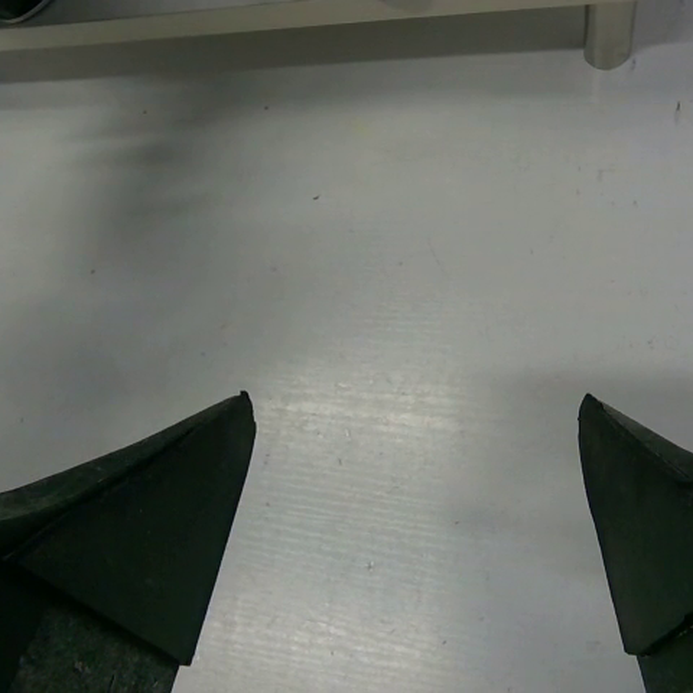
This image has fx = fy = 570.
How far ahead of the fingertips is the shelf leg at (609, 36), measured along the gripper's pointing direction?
approximately 21.4 centimeters
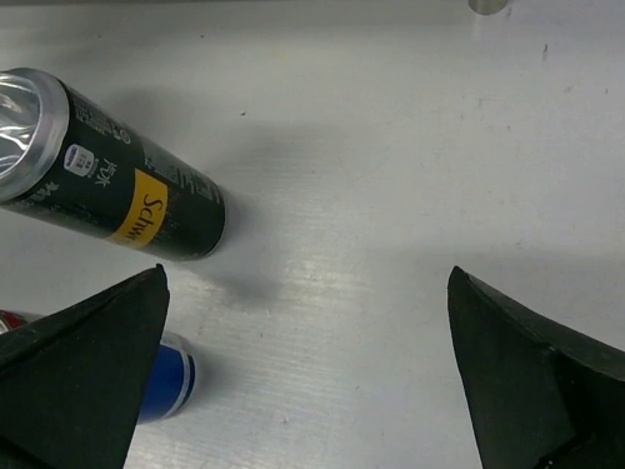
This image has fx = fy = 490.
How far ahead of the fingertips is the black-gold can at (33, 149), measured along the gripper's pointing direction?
approximately 5.1 centimeters
